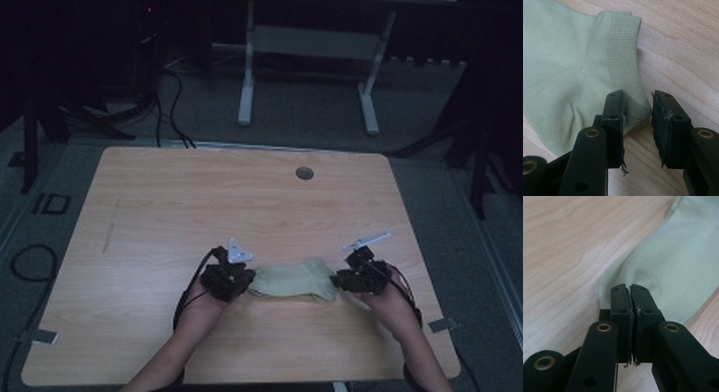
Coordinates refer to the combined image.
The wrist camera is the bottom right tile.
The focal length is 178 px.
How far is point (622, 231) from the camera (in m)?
0.175
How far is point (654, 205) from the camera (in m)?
0.196
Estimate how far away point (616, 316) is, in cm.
8.1
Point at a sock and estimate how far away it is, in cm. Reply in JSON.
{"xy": [690, 253], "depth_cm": 15.7}
